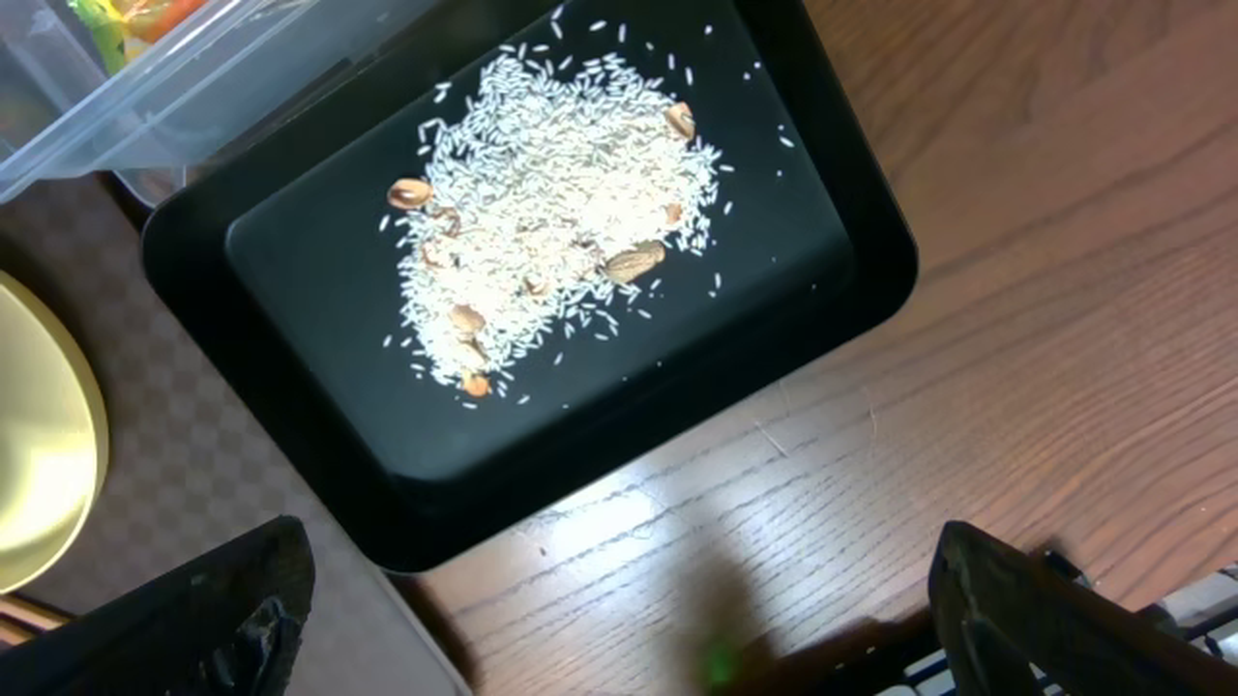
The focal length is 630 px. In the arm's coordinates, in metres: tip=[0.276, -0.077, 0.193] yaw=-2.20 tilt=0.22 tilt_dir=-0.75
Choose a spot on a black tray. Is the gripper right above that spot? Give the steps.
Black tray: pixel (267, 252)
Where the gripper would land: (604, 327)
Gap right in the picture ~ -0.154 m
Gap up in the picture ~ 0.034 m
Picture right, in the arm's axes = (cos(yaw), sin(yaw)) = (cos(-2.20), sin(-2.20)) = (-0.589, -0.808)
Picture up, in the arm's axes = (-sin(yaw), cos(yaw)) = (0.808, -0.589)
Move = gap right * picture right + gap up * picture up = -0.154 * (-0.589, -0.808) + 0.034 * (0.808, -0.589) = (0.118, 0.104) m
Goal = tip + move = (0.276, -0.077) + (0.118, 0.104) = (0.394, 0.027) m
Distance to move = sqrt(0.118**2 + 0.104**2) = 0.157 m
Lined up (within 0.02 m)? 0.157 >= 0.02, so no
